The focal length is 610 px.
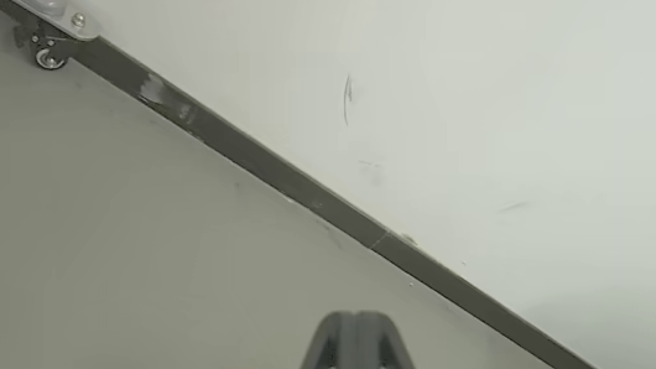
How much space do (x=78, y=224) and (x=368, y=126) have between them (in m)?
0.385

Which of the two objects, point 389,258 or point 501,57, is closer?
point 501,57

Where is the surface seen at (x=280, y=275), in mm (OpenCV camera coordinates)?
(-64, 123, 806)

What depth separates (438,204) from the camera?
0.880 meters

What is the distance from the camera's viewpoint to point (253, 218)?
84.7cm

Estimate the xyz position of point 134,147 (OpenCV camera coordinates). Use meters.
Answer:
(-0.250, -0.045, 0.813)

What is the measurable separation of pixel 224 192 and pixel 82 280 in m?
0.255

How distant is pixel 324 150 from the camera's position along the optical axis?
2.859 feet

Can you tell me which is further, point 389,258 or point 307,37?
point 389,258

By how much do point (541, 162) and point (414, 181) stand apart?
6.96 inches

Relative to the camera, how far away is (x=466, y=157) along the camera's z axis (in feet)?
2.708

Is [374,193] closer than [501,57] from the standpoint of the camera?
No

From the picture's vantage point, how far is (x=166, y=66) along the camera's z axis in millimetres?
849

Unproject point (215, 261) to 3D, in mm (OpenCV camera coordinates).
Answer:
(-141, 98, 762)

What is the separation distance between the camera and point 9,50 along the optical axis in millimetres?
806

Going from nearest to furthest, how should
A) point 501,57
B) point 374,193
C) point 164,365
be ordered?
point 164,365 → point 501,57 → point 374,193

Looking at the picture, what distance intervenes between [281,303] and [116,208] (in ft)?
0.757

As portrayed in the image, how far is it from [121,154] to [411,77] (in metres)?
0.380

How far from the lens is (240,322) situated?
0.718 m

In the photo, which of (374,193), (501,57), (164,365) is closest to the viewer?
(164,365)

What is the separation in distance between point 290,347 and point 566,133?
0.447 meters

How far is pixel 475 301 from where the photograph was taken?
0.962m

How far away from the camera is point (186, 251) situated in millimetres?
747
